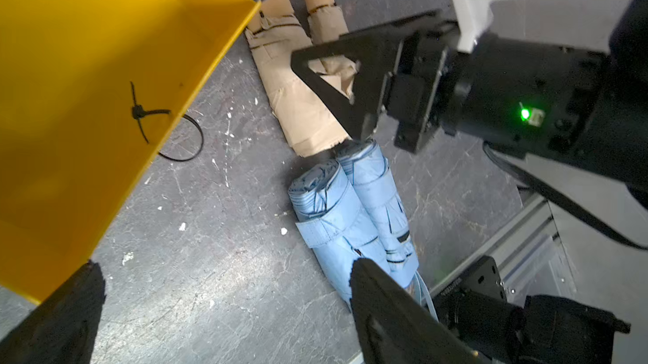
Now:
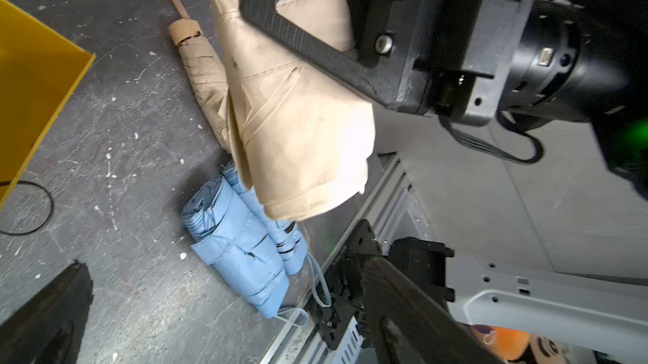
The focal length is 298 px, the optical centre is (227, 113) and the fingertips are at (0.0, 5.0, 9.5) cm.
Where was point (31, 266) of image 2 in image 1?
[156, 197]
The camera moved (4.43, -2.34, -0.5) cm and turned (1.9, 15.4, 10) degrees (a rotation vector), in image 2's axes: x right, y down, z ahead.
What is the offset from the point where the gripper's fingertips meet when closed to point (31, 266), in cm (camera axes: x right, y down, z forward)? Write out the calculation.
In image 1: (156, 197)
Lens distortion: small
Corrected for the turn = (156, 197) rotated by (-1.9, -15.4, -10) degrees = (82, 237)
Parallax in x = 82 - 31 = 51 px
Pixels from centre = 82 - 227 = -145 px
Depth = (focal length * move right - pixels from centre * move ahead) / parallax = (298 * 4.43 - (-145) * (-0.5)) / 51 = (1320.14 - 72.5) / 51 = 1247.64 / 51 = 24.5 cm
Right of the camera ~ -16.2 cm
Down from the camera ~ 11.8 cm
From the fingertips = (right, down, depth) - fingertips = (-16.2, 11.8, 24.5) - (0.0, 5.0, 9.5) = (-16.2, 6.8, 15.0) cm
Between the fingers? no
